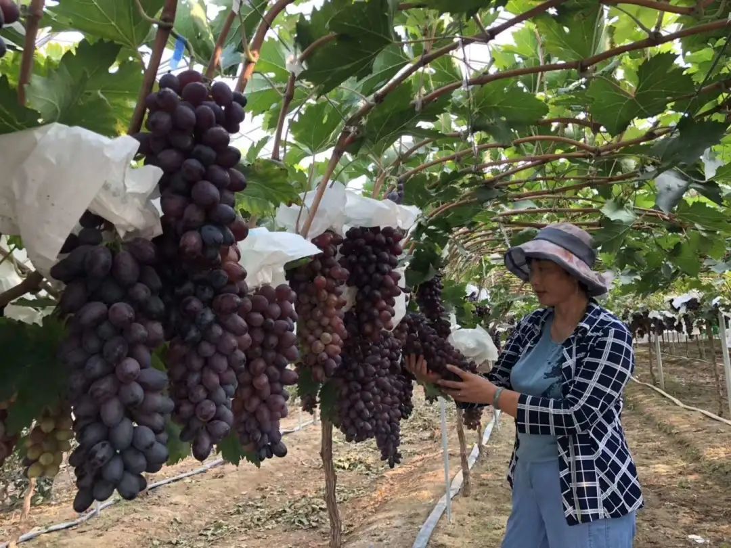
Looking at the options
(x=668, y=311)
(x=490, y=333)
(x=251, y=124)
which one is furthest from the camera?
(x=668, y=311)

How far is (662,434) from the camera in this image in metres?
10.1

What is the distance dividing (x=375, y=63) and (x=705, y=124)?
3.18 feet

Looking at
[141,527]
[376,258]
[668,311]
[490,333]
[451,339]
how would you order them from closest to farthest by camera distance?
[376,258] < [451,339] < [141,527] < [490,333] < [668,311]

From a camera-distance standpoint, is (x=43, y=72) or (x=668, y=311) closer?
(x=43, y=72)

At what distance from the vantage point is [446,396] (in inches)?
95.4

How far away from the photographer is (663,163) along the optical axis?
74.8 inches

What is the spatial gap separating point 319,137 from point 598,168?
63.8 inches

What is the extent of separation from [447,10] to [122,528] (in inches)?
264

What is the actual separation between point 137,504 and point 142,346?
7.37 meters

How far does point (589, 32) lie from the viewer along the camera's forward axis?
177 cm

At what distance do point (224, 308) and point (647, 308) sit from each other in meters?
17.6

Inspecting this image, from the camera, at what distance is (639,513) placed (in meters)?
6.36

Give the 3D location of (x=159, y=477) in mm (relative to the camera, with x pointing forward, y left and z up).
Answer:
(8219, 2823, -2795)

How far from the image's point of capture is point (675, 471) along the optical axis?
314 inches

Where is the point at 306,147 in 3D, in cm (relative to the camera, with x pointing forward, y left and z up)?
(198, 19, 42)

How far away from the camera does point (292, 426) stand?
12016 mm

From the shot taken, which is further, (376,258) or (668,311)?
(668,311)

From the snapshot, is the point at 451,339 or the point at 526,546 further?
the point at 451,339

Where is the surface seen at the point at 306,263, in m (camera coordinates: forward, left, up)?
(1.38, 0.14, 0.02)

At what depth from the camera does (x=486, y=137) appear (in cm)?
297

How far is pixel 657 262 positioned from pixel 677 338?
2632 centimetres

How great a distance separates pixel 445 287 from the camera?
3.61 m
